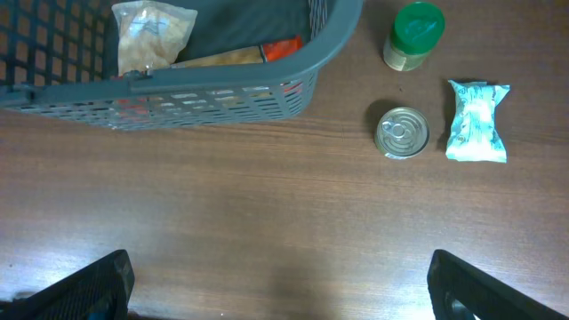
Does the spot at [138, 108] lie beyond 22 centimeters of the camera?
Yes.
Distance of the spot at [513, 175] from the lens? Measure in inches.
Somewhere near 16.9 inches.
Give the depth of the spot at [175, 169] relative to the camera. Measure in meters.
Somewhere near 0.502 meters.
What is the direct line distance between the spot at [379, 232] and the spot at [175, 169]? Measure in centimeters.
About 35.3 centimeters.
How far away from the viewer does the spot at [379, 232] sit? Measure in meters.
The depth is 0.445 meters.
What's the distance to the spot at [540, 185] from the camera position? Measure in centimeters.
The depth is 42.4 centimeters.
